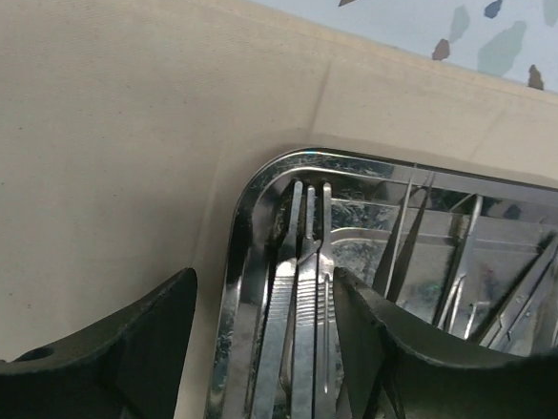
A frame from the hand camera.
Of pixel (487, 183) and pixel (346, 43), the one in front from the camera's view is pixel (346, 43).
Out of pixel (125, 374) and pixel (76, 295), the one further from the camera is pixel (76, 295).
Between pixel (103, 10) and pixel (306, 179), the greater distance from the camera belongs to pixel (306, 179).
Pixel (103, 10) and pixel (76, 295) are 105 mm apart.
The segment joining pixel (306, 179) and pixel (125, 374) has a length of 105 mm.
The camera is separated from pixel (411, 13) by 162 mm.
